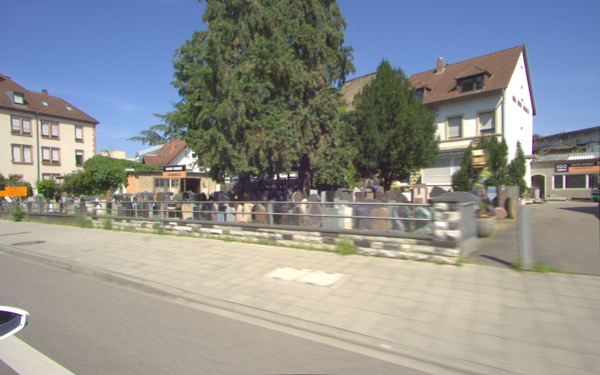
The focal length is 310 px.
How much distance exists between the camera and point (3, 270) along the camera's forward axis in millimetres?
6307

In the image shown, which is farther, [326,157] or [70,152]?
[70,152]

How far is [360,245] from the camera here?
20.6 feet

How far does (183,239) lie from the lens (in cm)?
871

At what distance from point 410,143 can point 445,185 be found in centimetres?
275

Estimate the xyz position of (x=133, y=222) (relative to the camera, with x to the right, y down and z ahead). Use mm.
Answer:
(-5800, 999, 10686)

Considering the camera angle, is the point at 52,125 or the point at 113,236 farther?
the point at 52,125

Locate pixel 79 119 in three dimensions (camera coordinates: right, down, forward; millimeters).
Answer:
(-31273, -10066, 43364)

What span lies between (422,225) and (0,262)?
931cm

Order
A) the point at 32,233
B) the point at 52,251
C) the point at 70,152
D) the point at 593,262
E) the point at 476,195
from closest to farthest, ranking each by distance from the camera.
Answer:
1. the point at 593,262
2. the point at 52,251
3. the point at 32,233
4. the point at 476,195
5. the point at 70,152

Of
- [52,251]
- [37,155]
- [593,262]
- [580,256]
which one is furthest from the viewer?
[37,155]

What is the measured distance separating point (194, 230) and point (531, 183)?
33551 millimetres

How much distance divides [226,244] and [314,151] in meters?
10.3

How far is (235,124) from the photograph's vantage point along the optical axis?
1178 centimetres

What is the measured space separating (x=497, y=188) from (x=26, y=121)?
5062 cm

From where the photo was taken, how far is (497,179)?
14.6m

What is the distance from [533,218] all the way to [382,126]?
7.94 metres

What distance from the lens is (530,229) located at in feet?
30.0

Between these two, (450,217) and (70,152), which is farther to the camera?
(70,152)

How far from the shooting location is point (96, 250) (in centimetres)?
765

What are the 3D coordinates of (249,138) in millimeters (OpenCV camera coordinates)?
(-2048, -2104, 12381)

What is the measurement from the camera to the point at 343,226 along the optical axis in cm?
830

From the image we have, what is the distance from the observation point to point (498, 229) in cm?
920
